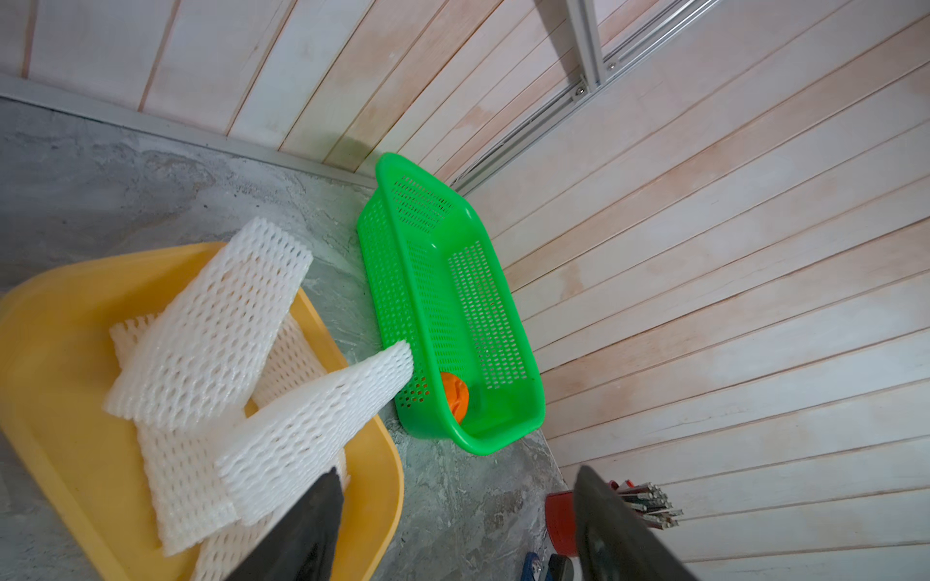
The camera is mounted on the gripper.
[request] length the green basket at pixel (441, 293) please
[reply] Somewhere around 35.4 cm.
